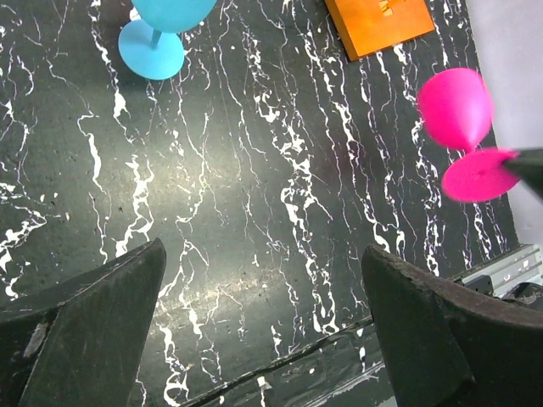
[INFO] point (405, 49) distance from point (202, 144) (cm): 42.7
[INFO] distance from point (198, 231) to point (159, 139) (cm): 11.7
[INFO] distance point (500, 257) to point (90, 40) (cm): 78.4
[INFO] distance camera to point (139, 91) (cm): 38.0
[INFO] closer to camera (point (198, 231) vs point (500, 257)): point (198, 231)
